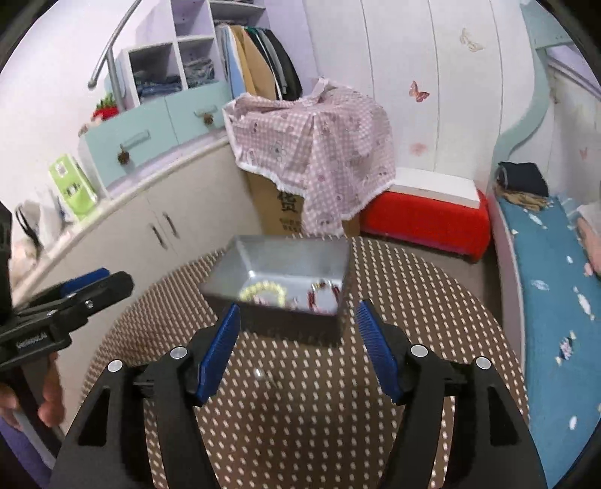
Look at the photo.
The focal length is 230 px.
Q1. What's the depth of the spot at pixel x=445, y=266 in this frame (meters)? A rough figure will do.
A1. 1.14 meters.

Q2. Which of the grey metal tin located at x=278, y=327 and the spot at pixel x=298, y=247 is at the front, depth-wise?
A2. The grey metal tin located at x=278, y=327.

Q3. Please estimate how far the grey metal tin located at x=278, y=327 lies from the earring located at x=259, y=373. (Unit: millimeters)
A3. 51 millimeters.

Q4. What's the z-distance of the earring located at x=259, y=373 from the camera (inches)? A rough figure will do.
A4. 8 inches.

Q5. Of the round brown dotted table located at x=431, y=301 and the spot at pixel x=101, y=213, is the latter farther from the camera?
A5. Yes.

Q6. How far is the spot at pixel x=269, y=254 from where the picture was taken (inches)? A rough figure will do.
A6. 11 inches.

